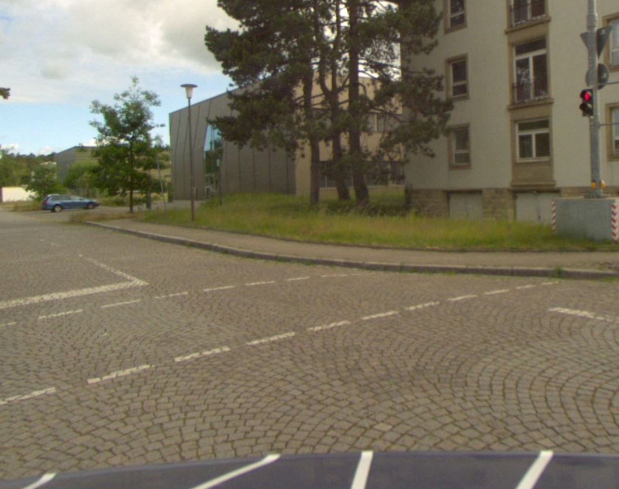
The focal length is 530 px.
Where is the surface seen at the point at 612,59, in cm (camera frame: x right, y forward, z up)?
(1186, 1876, 715)

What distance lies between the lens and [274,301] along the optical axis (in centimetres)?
795

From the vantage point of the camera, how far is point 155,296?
28.4 feet

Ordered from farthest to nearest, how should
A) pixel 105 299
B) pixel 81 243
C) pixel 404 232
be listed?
pixel 81 243 → pixel 404 232 → pixel 105 299

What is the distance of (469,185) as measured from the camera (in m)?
25.5

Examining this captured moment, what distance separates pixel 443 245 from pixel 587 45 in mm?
5557

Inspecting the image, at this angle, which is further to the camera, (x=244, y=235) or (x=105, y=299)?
(x=244, y=235)

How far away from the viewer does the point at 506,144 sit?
23299 millimetres

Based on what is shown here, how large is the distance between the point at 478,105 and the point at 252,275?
1819 centimetres

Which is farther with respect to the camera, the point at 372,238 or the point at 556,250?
the point at 372,238

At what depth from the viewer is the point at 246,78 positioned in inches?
947

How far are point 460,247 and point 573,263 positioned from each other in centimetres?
253

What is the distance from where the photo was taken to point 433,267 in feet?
33.5

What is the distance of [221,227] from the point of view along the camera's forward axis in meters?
19.2

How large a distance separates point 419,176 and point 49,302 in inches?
891

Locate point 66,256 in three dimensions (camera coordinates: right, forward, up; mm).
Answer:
(-6054, 14457, -218)

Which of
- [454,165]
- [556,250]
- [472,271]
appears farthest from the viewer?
[454,165]

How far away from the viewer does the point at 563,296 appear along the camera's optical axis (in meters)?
7.47

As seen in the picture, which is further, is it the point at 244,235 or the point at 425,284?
the point at 244,235

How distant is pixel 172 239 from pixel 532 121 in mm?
15783

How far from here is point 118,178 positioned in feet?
101

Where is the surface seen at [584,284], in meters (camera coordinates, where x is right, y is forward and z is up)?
(4.75, 8.71, -0.69)

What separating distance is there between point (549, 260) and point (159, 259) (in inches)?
349
